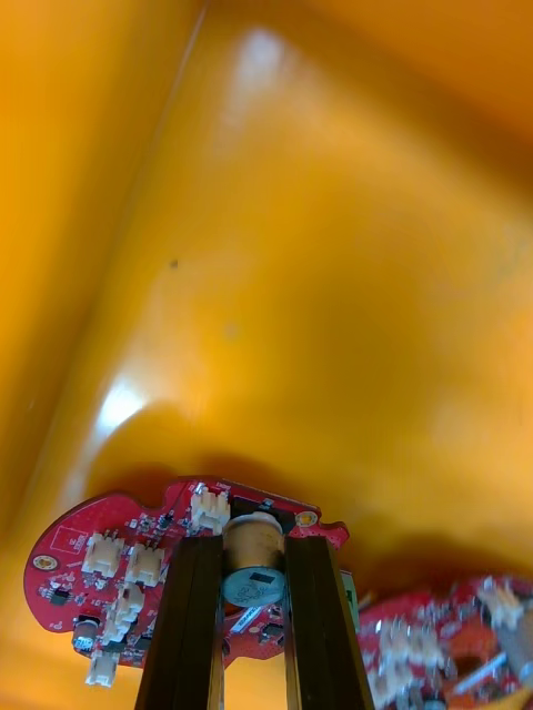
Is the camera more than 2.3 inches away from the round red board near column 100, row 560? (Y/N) Y.
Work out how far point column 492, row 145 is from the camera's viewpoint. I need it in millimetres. 85 millimetres.
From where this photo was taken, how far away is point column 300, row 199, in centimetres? 9 centimetres.
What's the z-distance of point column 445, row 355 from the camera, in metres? 0.10 metres.
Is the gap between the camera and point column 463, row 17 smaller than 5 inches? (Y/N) Y.
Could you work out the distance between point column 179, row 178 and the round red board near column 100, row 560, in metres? 0.09 metres.
